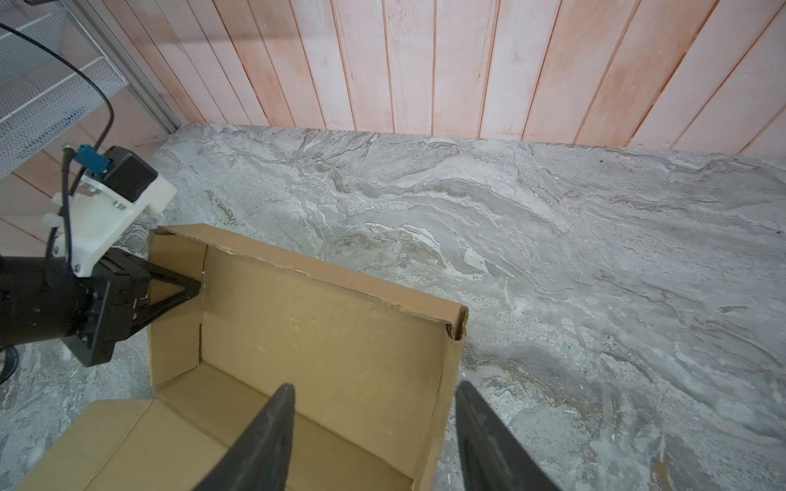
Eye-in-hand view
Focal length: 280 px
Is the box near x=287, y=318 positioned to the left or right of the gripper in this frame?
left
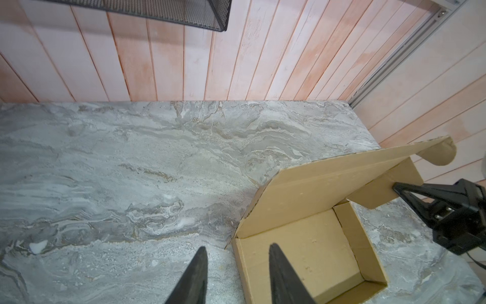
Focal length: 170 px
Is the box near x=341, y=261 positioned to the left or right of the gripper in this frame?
right
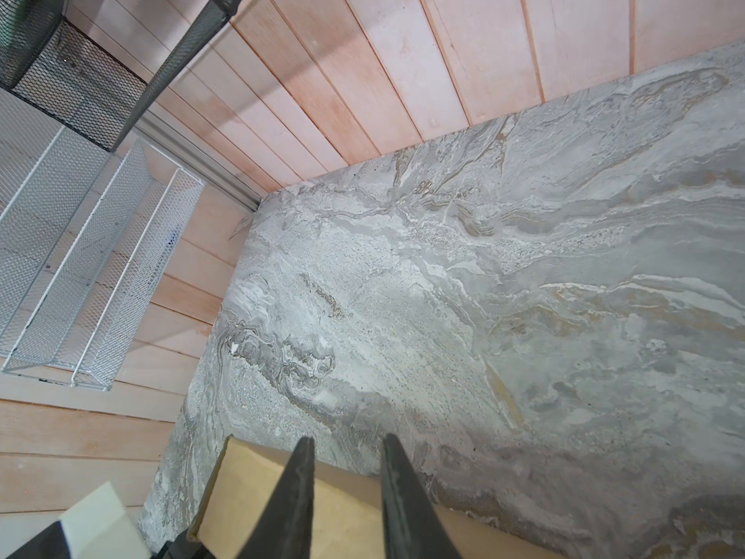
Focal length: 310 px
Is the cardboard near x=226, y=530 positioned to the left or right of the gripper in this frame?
left
